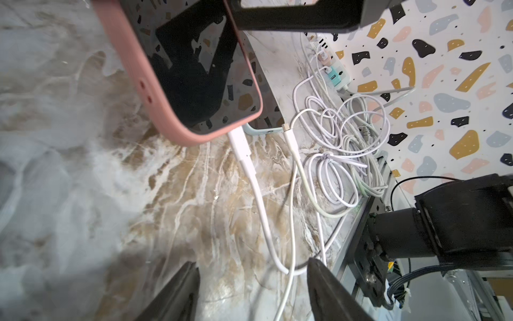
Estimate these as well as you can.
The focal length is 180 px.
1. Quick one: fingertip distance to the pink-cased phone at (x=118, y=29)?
Approximately 10.5 centimetres.
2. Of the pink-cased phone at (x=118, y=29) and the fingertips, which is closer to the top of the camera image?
The pink-cased phone at (x=118, y=29).
